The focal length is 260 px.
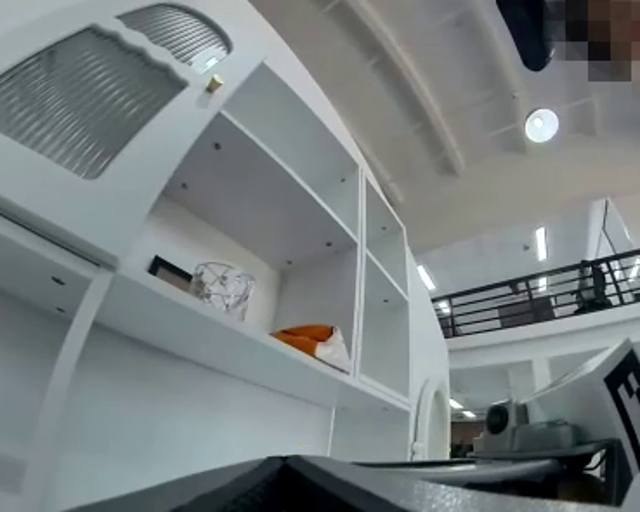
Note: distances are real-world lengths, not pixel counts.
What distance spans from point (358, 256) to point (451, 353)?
3.990m

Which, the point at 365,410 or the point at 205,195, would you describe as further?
the point at 365,410

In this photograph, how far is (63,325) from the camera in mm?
287

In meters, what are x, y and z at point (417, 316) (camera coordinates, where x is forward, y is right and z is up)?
(1.654, 0.637, -0.370)

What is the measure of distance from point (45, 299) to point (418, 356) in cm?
167.2

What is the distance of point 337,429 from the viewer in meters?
0.675

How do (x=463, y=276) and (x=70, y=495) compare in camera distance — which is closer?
(x=70, y=495)

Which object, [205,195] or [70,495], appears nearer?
[70,495]

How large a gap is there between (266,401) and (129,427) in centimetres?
32.0

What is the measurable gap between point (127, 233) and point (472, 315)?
4.899m

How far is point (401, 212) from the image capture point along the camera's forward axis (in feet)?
19.460

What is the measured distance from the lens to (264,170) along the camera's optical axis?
49.2 centimetres

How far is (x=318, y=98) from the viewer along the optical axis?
155.1 centimetres

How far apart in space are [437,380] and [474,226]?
4.267m

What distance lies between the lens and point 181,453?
34.9 centimetres

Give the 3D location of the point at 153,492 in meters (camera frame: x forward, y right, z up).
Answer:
(0.049, -0.051, -0.070)

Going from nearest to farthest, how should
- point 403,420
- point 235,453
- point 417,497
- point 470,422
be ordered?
point 417,497 < point 235,453 < point 403,420 < point 470,422

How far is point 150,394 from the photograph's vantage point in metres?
0.359

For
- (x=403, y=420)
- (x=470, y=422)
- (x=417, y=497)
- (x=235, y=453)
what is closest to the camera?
(x=417, y=497)

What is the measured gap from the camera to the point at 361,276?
0.587m

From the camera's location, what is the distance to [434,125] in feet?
15.238

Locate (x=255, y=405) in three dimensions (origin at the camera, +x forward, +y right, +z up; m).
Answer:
(0.522, -0.144, -0.340)

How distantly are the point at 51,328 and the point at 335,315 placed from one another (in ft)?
1.724
